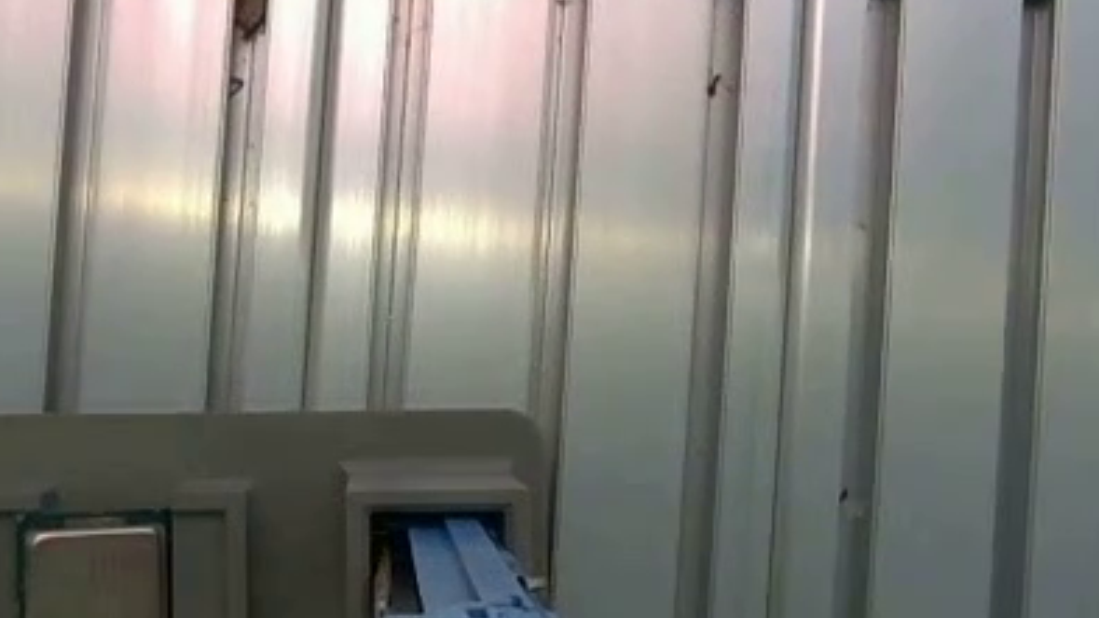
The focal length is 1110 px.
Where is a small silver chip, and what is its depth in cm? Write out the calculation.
Position in the image: (93, 577)
Edges: (23, 592), (166, 592)
Span in the image = 166 - 23 = 143 px
Real span ≈ 3.2 cm
Distance = focal length * real span / span in the image = 1110 * 3.2 / 143 = 24.8 cm
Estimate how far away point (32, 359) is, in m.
0.273
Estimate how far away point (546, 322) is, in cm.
27.8
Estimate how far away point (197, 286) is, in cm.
27.5
